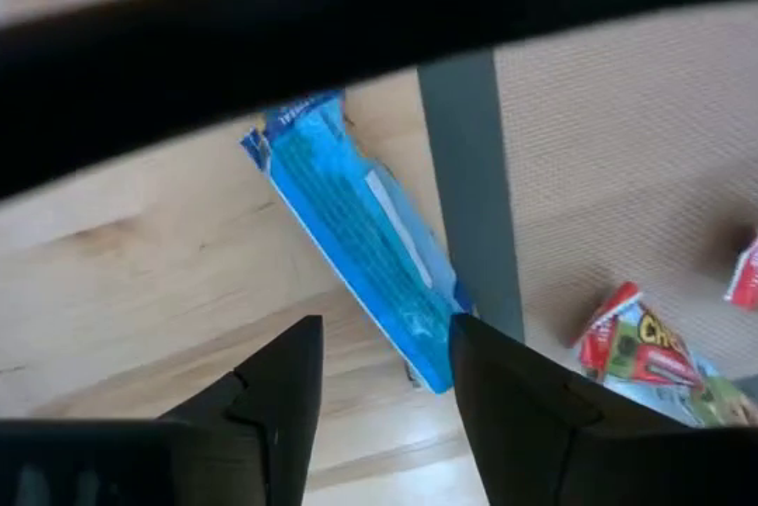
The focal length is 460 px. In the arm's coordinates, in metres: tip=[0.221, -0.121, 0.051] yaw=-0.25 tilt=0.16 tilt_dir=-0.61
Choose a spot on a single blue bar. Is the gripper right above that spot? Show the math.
Single blue bar: pixel (360, 246)
Spot straight below the gripper: (362, 269)
Offset right in the picture ≈ -0.001 m
Offset up in the picture ≈ 0.007 m
Picture right, in the arm's axes = (cos(yaw), sin(yaw)) = (cos(-0.25), sin(-0.25)) = (0.969, -0.247)
Picture up, in the arm's axes = (-sin(yaw), cos(yaw)) = (0.247, 0.969)
Move = offset right × picture right + offset up × picture up = -0.001 × (0.969, -0.247) + 0.007 × (0.247, 0.969) = (0.001, 0.007) m
New position = tip + move = (0.221, -0.121) + (0.001, 0.007) = (0.222, -0.114) m
Distance to move = √(0.001² + 0.007²) = 0.007 m
Lined up (within 0.02 m)? 0.007 < 0.02, so yes
